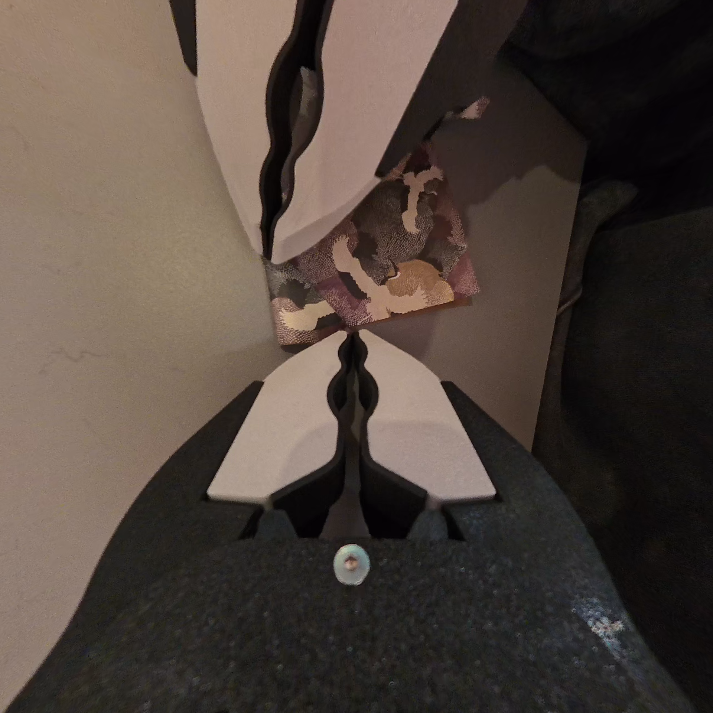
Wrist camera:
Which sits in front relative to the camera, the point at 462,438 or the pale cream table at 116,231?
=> The point at 462,438, by the look of it.
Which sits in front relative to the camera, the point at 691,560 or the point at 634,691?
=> The point at 634,691, by the look of it.
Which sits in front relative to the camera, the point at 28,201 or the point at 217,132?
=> The point at 217,132, by the look of it.
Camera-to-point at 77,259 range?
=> That's 12.3 cm.
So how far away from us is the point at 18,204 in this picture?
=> Maybe 11.9 cm.
